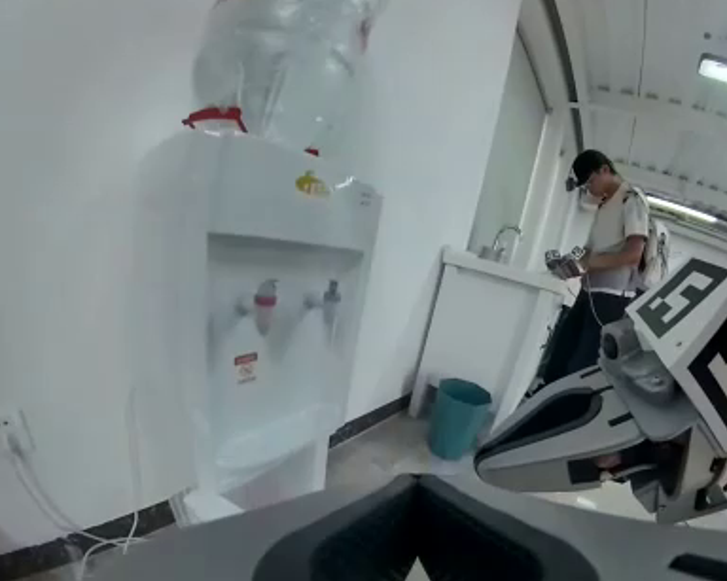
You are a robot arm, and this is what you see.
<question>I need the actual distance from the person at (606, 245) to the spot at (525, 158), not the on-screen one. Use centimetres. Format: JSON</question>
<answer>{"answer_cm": 132}</answer>
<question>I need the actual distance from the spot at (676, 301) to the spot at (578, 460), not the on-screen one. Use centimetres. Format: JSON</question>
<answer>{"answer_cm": 10}</answer>
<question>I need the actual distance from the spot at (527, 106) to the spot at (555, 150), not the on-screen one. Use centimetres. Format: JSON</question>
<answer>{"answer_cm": 78}</answer>
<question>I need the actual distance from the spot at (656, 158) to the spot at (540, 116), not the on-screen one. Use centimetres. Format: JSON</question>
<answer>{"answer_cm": 182}</answer>
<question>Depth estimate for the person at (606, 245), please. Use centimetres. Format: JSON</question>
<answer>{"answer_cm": 108}</answer>
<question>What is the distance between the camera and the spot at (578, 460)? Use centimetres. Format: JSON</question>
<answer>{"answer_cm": 11}</answer>
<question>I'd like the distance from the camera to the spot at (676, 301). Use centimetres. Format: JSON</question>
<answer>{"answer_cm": 10}</answer>
